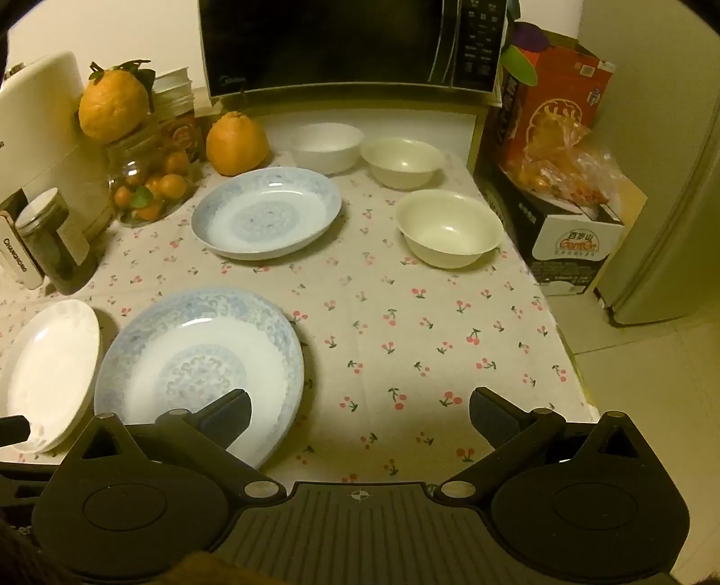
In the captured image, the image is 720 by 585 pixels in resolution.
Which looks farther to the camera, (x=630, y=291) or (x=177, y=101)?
(x=630, y=291)

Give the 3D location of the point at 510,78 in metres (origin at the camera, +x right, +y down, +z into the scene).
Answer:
(0.325, -0.501, 0.547)

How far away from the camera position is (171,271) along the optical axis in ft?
1.081

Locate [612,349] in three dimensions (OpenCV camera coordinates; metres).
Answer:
(0.621, 0.096, 0.656)

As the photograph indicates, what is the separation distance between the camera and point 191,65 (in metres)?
0.400

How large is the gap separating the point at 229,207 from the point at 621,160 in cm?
81.4

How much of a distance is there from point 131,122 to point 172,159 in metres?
0.097

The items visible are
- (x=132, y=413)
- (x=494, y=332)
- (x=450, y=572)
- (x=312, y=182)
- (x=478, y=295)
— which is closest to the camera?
(x=450, y=572)

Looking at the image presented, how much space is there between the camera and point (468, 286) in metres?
0.327

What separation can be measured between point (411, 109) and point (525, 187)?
0.301 m

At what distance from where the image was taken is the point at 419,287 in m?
0.326

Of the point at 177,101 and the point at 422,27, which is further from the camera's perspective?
the point at 177,101

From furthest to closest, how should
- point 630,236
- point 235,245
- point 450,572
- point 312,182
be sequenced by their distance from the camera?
1. point 630,236
2. point 312,182
3. point 235,245
4. point 450,572

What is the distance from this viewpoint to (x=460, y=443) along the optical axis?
227mm

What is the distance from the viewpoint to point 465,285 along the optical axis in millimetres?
328

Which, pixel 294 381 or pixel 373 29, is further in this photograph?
pixel 373 29

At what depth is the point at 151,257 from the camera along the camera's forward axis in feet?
1.127

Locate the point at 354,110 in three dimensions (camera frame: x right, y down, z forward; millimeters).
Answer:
(-11, -336, 496)

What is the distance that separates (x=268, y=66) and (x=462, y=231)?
361 mm

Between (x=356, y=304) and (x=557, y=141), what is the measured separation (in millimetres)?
604

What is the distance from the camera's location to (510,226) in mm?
690

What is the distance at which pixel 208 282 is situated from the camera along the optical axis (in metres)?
0.323

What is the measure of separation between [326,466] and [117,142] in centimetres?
43.5
